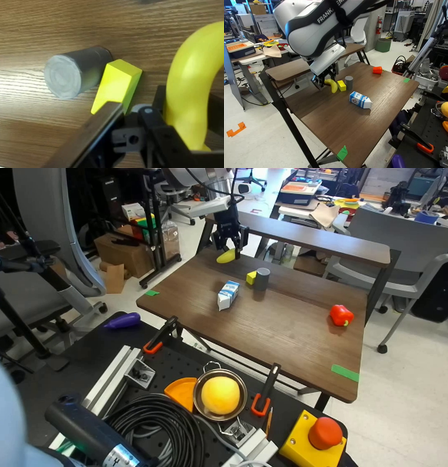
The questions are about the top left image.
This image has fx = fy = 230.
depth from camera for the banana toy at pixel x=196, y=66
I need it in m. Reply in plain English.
Looking through the camera, the banana toy at pixel x=196, y=66 is about 0.135 metres away.
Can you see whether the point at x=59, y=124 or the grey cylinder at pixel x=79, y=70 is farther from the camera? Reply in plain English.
As for the point at x=59, y=124 and the grey cylinder at pixel x=79, y=70, the farther away is the point at x=59, y=124.
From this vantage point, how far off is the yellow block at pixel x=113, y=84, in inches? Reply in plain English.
Relative to the camera, the yellow block at pixel x=113, y=84 sits at a depth of 9.3 inches.
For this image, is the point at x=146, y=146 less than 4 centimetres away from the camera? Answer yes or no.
no
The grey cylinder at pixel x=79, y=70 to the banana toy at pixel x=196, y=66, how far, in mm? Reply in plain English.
The real-world distance between the grey cylinder at pixel x=79, y=70 and the banana toy at pixel x=196, y=66 is approximately 113 millimetres.
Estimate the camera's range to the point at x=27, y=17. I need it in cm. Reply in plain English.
Looking through the camera, the point at x=27, y=17 is about 32.1 centimetres away.
